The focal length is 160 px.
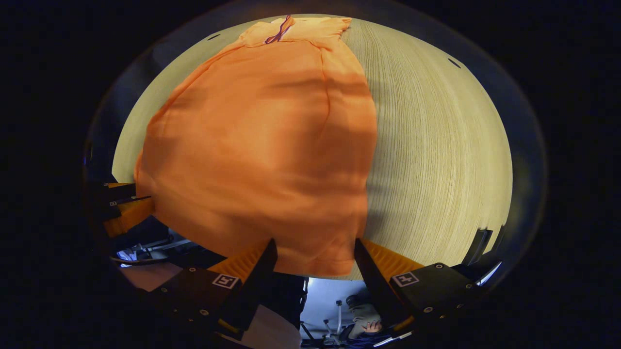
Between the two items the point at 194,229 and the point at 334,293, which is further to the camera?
the point at 334,293

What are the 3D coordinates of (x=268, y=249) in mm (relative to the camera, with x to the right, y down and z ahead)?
(-39, 72, 123)

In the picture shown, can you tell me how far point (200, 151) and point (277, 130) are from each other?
0.321 ft

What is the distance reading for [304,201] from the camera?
0.137m

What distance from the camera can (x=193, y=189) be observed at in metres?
0.145

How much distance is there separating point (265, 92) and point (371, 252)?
0.700 ft

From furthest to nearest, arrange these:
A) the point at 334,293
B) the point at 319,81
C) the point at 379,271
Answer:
the point at 334,293 → the point at 319,81 → the point at 379,271

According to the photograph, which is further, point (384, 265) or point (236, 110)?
point (236, 110)

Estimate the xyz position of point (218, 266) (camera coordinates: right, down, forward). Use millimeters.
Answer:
(-70, 75, 83)

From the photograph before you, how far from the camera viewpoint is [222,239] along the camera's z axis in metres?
0.142

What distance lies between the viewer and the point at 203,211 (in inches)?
5.67

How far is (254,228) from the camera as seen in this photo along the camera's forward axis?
0.460 ft

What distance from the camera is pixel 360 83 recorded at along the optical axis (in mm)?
146

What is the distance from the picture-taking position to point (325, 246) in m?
0.135

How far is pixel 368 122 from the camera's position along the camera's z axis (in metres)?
0.140

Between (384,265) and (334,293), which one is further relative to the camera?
(334,293)

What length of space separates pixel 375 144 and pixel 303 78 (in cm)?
11.8

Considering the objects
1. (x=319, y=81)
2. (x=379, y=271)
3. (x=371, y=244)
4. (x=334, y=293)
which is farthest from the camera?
(x=334, y=293)

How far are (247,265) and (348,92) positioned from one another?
0.688 ft

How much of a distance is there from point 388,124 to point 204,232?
0.821 ft

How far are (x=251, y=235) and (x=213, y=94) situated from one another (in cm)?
21.1

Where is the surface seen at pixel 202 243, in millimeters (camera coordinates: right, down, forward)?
(-135, 91, 143)

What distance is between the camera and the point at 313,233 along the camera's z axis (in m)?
0.135
